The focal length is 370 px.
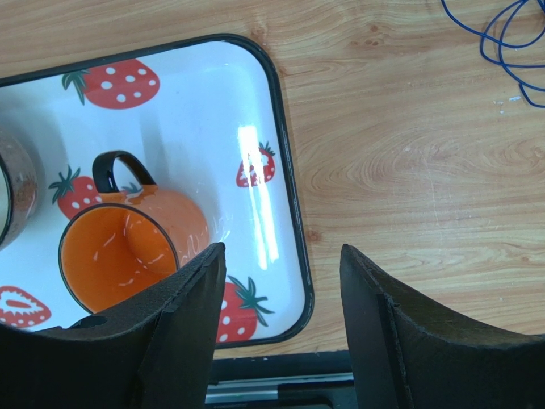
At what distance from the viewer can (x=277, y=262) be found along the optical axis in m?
0.333

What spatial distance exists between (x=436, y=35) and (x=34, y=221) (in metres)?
0.390

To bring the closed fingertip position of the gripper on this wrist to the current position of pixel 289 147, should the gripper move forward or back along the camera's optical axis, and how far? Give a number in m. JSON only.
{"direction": "forward", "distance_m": 0.153}

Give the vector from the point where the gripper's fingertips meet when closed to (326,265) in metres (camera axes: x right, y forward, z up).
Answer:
(0.045, 0.184, -0.035)

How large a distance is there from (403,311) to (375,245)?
9.89 inches

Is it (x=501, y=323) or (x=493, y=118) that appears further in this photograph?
(x=501, y=323)

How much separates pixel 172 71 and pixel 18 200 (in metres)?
0.156

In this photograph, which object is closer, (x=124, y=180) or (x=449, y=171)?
(x=449, y=171)

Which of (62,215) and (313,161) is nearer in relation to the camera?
(313,161)

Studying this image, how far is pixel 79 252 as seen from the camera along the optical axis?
27.3 centimetres

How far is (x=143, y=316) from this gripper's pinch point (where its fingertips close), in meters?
0.078

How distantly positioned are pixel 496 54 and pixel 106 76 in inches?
12.47

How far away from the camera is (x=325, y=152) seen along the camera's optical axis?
0.313 metres

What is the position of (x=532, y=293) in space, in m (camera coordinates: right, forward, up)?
(0.233, 0.318, -0.080)

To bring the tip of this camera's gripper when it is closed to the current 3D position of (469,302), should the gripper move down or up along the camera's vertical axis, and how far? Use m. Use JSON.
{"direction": "down", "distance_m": 0.068}

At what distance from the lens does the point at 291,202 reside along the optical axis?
0.315 m

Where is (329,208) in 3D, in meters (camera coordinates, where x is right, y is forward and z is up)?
(0.050, 0.322, -0.003)

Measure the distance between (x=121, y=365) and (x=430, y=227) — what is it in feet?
1.003

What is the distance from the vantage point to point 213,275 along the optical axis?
0.122 meters

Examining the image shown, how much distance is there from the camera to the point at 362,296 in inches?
4.19

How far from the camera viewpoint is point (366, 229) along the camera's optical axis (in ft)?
1.057

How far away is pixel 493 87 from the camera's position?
0.944 ft

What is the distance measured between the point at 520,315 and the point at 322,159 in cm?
22.9

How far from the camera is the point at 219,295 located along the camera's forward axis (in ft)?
0.447

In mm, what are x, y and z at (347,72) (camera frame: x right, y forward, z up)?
(61, 298, 107)
